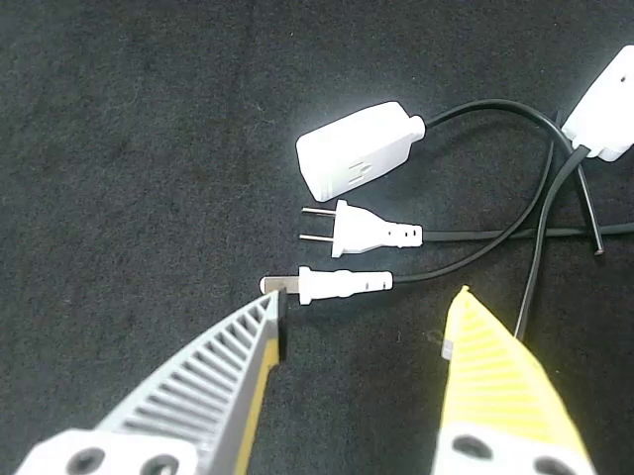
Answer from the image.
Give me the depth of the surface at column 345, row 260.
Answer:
The depth is 20 cm.
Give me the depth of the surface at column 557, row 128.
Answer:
Depth: 21 cm.
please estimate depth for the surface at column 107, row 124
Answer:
I'd estimate 23 cm.
